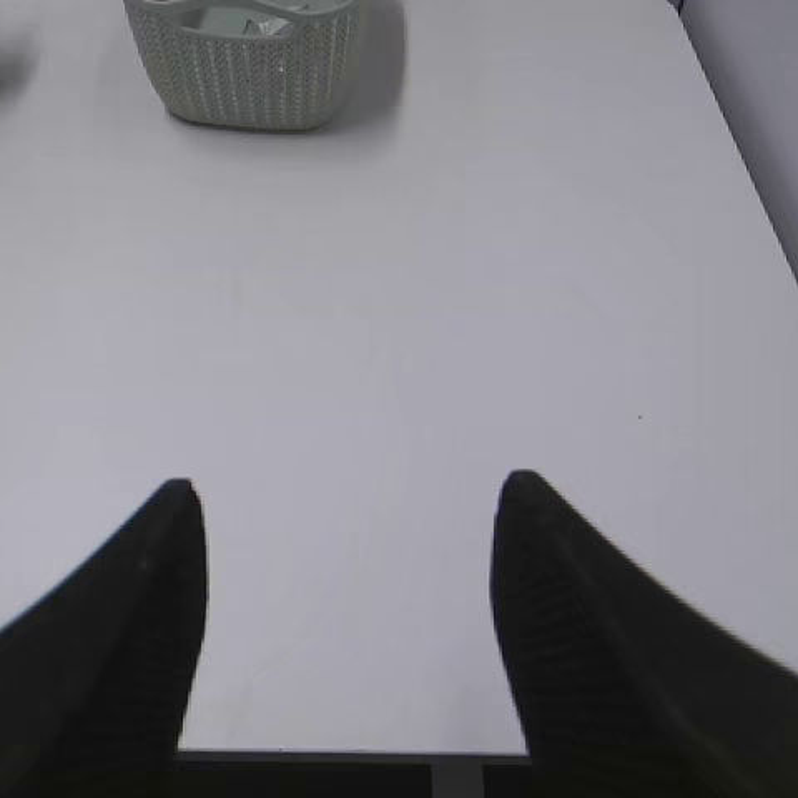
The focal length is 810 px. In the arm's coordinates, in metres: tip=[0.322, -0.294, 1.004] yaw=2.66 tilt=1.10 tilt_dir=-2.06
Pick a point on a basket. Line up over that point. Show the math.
Basket: pixel (263, 75)
Spot straight below the gripper: below the picture
Offset right in the picture ≈ -0.045 m
Offset up in the picture ≈ 0.388 m
Picture right, in the arm's axes = (cos(yaw), sin(yaw)) = (cos(2.66), sin(2.66)) = (-0.886, 0.463)
Picture up, in the arm's axes = (-sin(yaw), cos(yaw)) = (-0.463, -0.886)
Move = offset right · picture right + offset up · picture up = -0.045 · (-0.886, 0.463) + 0.388 · (-0.463, -0.886) = (-0.140, -0.365) m
Goal = tip + move = (0.322, -0.294) + (-0.140, -0.365) = (0.182, -0.659) m
Length of the move = √((-0.140)² + (-0.365)²) = 0.391 m
Lined up before the move (within 0.02 m)? 0.391 ≥ 0.02, so no
